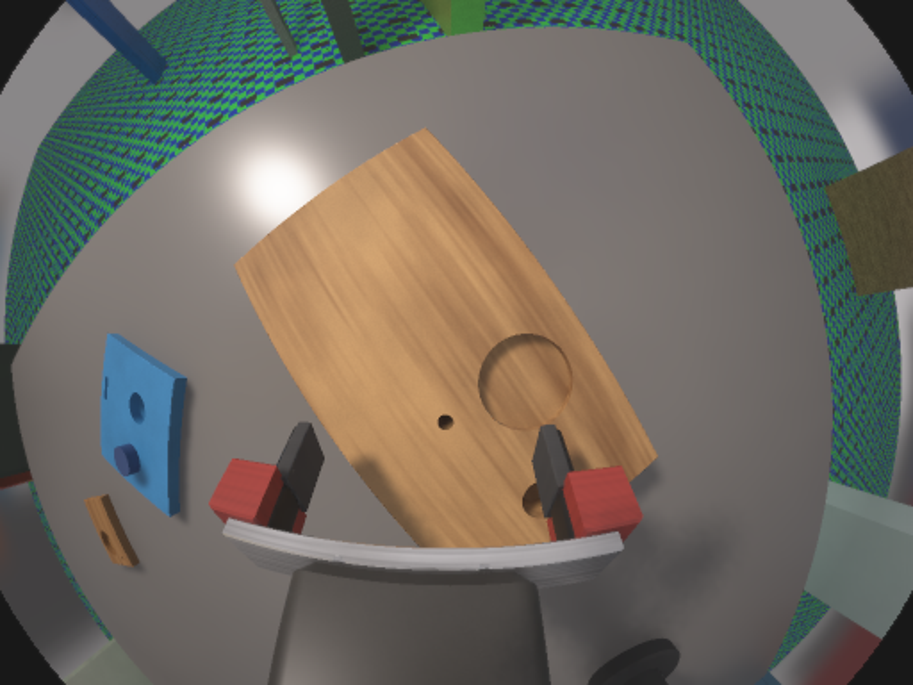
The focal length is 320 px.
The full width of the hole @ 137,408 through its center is 1 inch.
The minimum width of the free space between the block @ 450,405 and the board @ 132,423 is 4 inches.
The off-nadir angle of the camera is 2°.
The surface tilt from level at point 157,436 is 0°.
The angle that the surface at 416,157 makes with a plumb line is 90°.
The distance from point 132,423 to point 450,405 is 9 inches.
